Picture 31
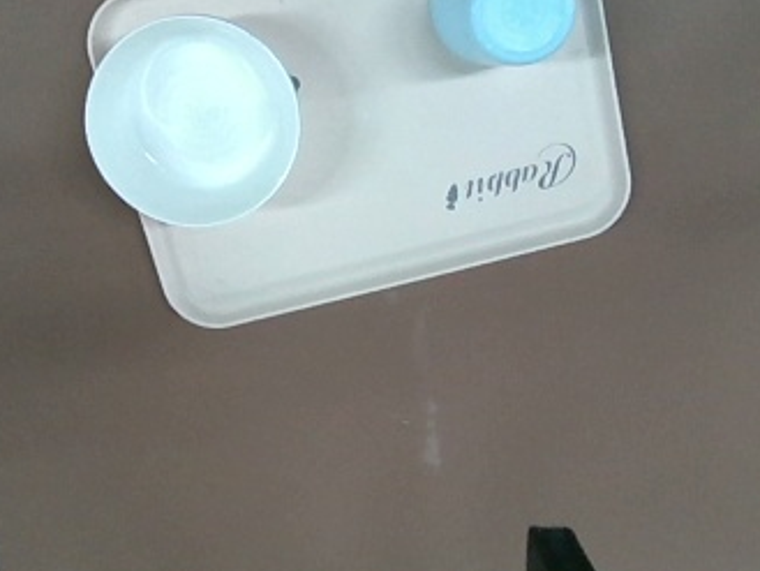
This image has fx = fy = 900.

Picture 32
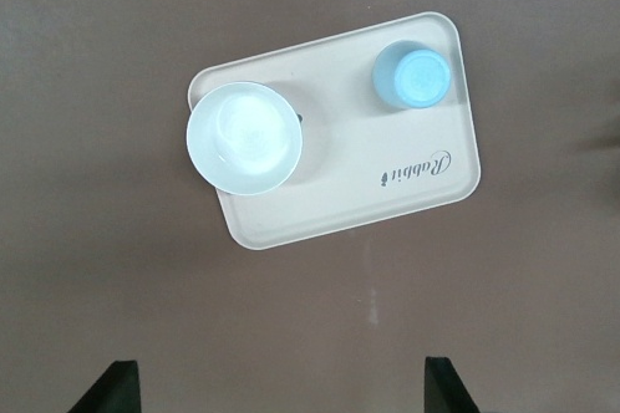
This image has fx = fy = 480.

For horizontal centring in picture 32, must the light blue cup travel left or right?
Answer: left
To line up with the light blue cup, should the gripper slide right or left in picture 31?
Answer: right
